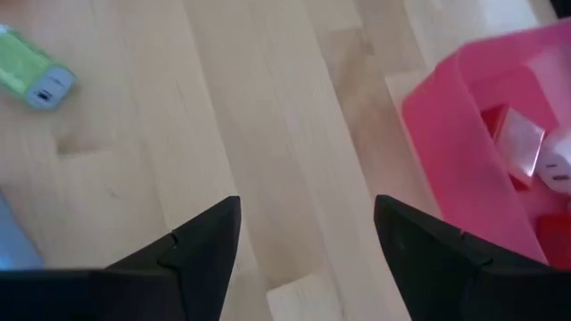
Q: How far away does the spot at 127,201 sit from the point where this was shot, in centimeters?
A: 17.4cm
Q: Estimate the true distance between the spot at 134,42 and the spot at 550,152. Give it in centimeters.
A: 33.5cm
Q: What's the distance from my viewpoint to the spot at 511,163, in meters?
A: 0.218m
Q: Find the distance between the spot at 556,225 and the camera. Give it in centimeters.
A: 23.3cm
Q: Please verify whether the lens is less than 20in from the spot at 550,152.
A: yes
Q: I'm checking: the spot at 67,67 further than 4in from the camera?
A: yes
